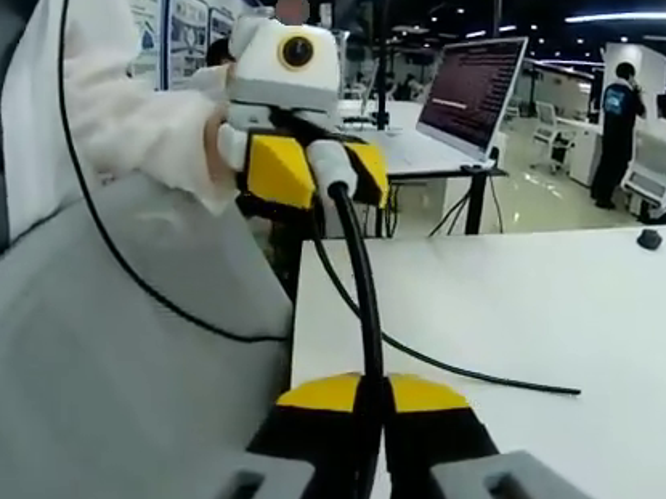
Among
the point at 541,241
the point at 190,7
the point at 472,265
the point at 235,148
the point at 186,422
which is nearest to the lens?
the point at 235,148

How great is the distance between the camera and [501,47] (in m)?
0.49

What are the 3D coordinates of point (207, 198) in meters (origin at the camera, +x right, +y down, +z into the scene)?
(-0.121, -0.047, 0.306)

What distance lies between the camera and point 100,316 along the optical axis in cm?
19.2

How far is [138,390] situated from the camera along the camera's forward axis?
0.20 meters

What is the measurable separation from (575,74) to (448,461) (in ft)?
20.48

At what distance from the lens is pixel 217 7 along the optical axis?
107.35 inches

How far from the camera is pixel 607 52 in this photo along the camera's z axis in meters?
3.56

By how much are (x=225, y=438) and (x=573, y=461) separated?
1.036 feet

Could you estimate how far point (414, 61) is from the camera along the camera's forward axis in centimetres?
432.8

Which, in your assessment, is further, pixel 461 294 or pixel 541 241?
pixel 541 241

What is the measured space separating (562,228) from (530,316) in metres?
2.45

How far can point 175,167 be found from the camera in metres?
0.28

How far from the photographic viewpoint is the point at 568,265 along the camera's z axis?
50.4 cm

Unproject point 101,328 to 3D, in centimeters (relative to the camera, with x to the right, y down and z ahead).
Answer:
(-16.1, 5.6, 19.0)

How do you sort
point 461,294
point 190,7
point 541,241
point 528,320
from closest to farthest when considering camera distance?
point 528,320 < point 461,294 < point 541,241 < point 190,7

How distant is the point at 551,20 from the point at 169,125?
228.64 inches

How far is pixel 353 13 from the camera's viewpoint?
4.362 ft

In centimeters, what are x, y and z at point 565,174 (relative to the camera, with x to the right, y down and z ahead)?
(298.9, -95.1, 354.8)

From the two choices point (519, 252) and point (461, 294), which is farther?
point (519, 252)

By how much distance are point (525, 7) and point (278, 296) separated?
5.44 m

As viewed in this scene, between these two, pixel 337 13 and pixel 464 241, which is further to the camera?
pixel 337 13

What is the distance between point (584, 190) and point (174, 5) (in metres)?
4.53
